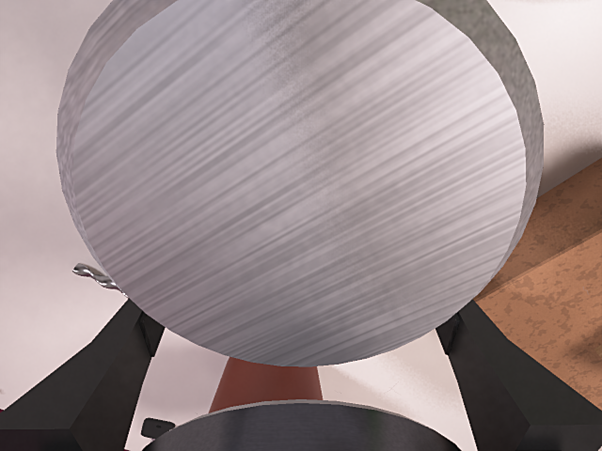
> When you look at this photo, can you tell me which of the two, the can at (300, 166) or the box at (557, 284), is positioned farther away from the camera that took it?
box
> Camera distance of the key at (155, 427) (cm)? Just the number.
29.7
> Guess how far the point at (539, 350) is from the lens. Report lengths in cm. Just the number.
19.2
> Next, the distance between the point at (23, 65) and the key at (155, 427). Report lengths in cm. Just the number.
26.5
